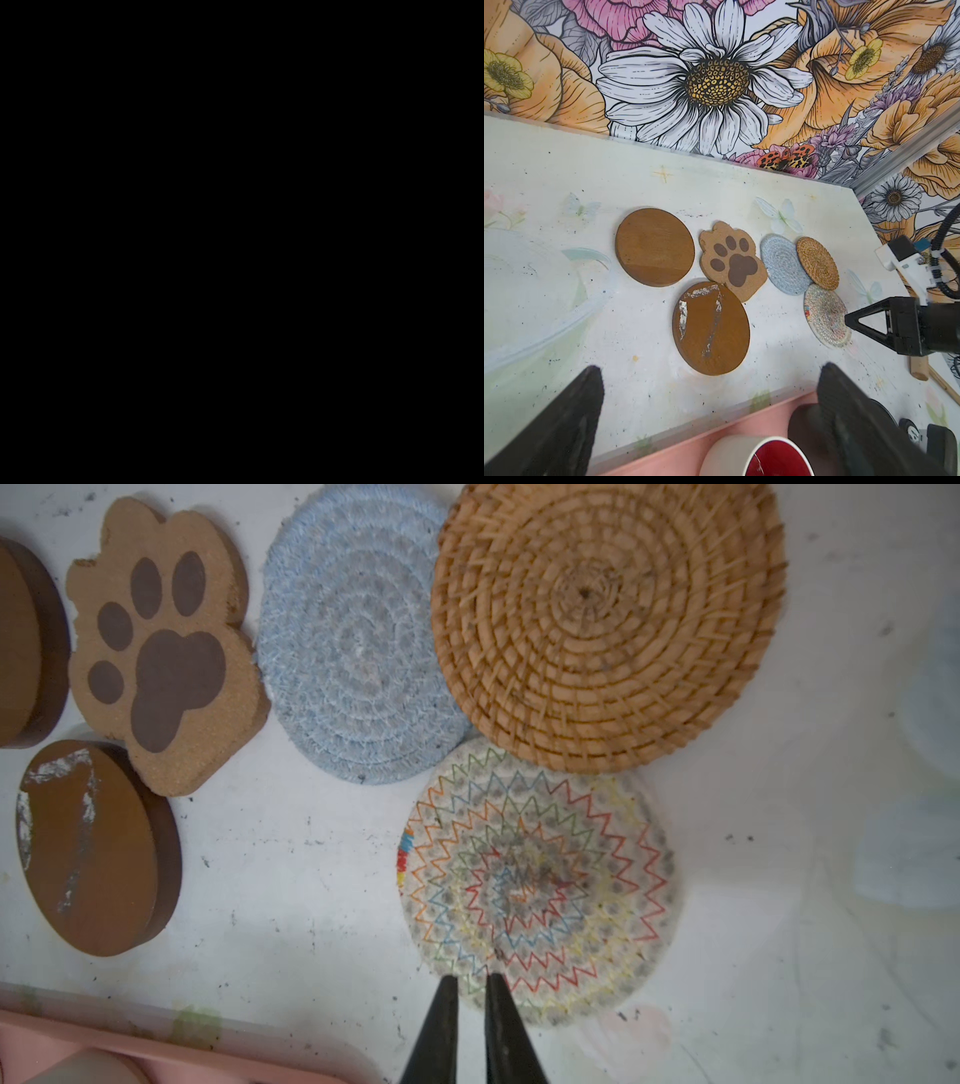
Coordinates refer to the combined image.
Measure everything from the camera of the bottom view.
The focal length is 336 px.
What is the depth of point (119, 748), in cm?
18.1
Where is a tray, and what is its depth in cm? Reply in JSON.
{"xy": [155, 1050], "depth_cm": 17.8}
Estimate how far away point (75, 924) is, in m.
0.187
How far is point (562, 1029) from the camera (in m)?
0.133
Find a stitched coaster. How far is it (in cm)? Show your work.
Pixel: (541, 884)
Endpoints: (397, 853), (676, 922)
Span in the image = √((676 − 397)² + (922 − 853)²) = 287 px
Physical span ≈ 10.7 cm
Distance = focal length × physical span ÷ span in the image = 336 × 10.7 ÷ 287 = 12.5 cm
